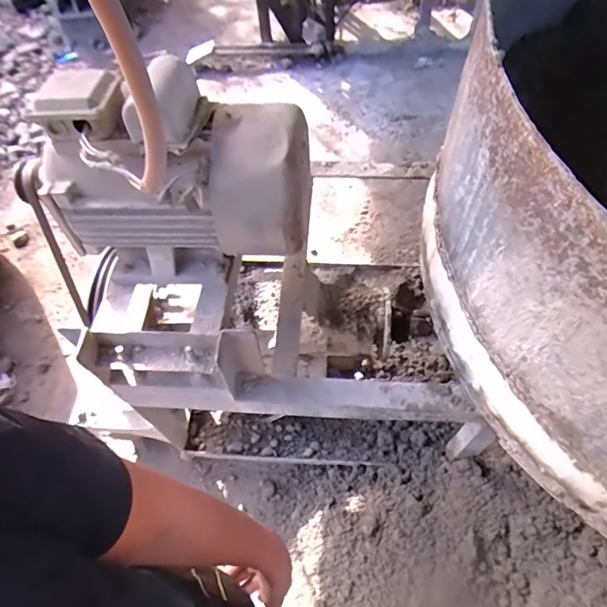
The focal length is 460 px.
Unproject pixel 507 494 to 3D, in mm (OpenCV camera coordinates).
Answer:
(473, 443, 1063)

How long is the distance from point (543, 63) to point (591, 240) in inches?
31.96

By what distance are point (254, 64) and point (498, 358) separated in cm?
214.5

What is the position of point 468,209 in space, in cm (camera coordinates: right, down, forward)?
(25.9, -14.7, 72.0)

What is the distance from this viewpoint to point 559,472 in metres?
0.727

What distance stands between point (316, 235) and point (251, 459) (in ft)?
2.798

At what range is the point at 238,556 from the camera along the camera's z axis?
0.489 meters

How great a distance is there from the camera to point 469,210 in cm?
72.1

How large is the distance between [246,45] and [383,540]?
2.316m

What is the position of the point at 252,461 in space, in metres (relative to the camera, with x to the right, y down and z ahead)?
(-0.151, 0.468, 1.358)

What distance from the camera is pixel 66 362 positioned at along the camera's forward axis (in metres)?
1.623

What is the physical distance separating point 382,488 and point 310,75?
6.491ft

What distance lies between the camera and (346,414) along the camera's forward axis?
90.7 cm

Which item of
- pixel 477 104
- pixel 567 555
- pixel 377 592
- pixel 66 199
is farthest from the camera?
pixel 377 592

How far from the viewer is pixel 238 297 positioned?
1.146 m

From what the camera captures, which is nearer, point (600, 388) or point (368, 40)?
point (600, 388)

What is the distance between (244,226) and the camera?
750 mm

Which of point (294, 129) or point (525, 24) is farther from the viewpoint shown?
point (525, 24)

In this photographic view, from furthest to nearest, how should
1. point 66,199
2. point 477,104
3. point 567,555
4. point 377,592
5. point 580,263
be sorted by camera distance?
point 377,592
point 567,555
point 66,199
point 477,104
point 580,263

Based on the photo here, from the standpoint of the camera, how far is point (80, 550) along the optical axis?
0.824ft

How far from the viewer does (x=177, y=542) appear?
0.411 meters

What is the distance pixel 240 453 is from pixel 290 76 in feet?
6.077

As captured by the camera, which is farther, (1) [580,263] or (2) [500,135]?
(2) [500,135]
